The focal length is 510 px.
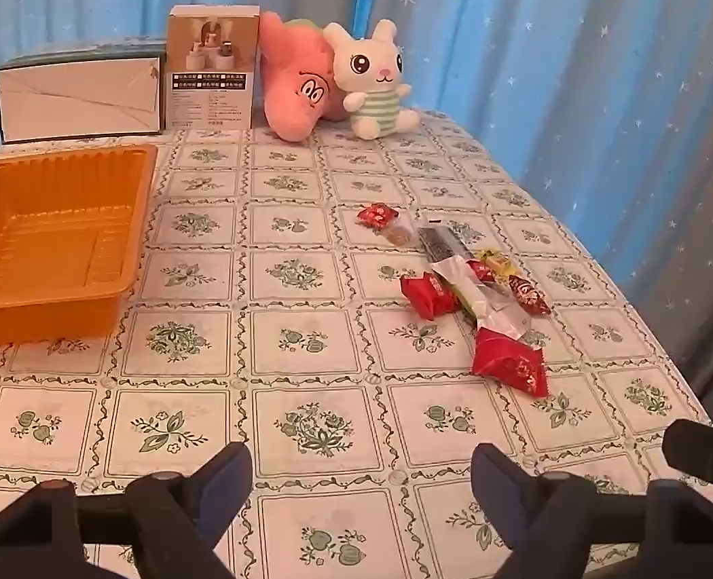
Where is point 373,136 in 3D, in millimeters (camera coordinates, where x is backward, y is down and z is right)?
(-749, -233, 24)

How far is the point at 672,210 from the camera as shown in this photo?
3.633 ft

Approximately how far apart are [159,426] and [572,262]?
1.615 feet

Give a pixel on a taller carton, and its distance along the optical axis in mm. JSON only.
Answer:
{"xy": [212, 70], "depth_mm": 685}

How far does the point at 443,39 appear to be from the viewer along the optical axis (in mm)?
885

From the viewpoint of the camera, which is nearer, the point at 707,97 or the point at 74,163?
the point at 74,163

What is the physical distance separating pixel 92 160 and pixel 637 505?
0.582 meters

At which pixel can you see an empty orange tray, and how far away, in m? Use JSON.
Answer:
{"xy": [32, 307], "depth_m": 0.316}

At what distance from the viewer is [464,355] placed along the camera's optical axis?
1.396ft

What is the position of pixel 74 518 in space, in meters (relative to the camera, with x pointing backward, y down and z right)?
(-0.072, 0.039, -0.050)

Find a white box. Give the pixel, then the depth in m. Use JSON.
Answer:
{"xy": [79, 97], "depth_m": 0.638}

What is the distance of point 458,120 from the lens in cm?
103.8

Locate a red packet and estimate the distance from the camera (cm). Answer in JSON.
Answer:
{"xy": [510, 368], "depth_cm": 39.0}

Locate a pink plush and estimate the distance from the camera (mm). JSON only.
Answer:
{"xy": [297, 83], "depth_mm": 727}

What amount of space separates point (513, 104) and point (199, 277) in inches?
32.41

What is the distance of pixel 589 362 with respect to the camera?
1.445 ft

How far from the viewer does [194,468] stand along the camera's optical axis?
0.999 feet

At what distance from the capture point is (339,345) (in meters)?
0.415

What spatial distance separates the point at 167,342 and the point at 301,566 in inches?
8.31

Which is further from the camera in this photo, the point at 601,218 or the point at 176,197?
the point at 601,218

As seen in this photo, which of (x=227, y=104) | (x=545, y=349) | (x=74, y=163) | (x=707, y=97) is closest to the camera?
(x=545, y=349)

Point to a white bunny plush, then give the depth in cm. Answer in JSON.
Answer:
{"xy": [375, 80], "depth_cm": 72.0}

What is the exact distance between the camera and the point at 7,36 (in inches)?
35.23
